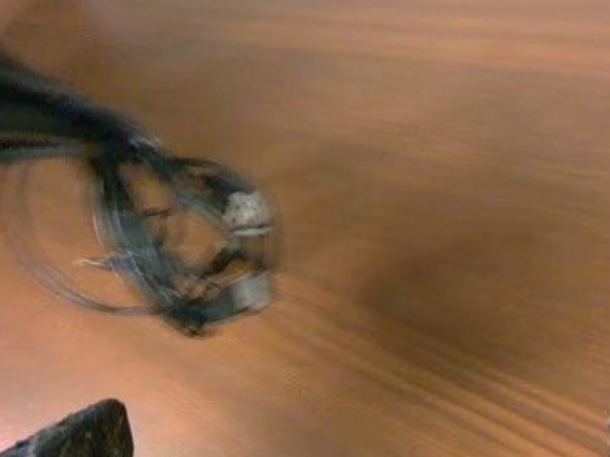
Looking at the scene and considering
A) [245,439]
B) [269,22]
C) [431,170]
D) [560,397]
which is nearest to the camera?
[560,397]

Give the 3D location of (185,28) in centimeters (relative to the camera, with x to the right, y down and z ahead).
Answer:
(-14.1, -24.4, 65.1)

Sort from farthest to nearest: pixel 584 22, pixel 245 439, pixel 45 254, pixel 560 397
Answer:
pixel 45 254 > pixel 584 22 > pixel 245 439 > pixel 560 397

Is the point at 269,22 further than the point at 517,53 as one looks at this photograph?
Yes

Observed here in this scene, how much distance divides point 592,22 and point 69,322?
484mm

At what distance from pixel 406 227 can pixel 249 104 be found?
233mm

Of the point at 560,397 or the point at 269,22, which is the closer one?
the point at 560,397

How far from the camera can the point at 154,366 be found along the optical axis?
0.363 metres

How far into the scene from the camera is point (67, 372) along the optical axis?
0.393 meters

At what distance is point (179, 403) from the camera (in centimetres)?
33.6

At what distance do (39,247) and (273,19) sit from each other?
13.29 inches

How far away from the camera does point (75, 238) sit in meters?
0.486

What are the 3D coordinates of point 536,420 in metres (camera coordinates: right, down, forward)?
(0.118, 0.098, 0.241)

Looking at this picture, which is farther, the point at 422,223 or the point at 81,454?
the point at 422,223

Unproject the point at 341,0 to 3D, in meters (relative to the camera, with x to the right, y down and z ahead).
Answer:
(0.042, -0.246, 0.553)

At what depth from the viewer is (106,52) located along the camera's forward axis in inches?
27.40

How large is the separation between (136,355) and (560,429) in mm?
284

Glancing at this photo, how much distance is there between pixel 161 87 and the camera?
58.9 centimetres

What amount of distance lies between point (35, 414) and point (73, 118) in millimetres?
252

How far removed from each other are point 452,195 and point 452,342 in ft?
0.363

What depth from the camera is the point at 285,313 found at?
344 mm

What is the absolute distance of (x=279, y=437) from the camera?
295 mm

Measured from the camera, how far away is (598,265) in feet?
0.895
